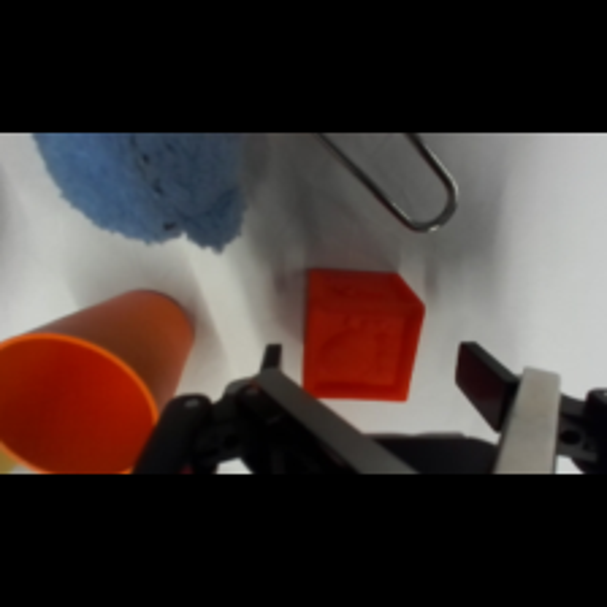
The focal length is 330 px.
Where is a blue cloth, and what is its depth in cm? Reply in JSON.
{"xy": [155, 182], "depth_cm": 9.4}
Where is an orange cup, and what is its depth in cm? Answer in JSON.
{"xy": [85, 394], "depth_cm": 18.4}
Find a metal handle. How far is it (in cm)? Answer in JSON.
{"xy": [396, 180], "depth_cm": 17.5}
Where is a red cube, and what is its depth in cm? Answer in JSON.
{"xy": [359, 334], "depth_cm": 15.6}
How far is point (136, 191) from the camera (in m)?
0.096
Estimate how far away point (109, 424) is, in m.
0.177
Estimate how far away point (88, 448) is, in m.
0.164
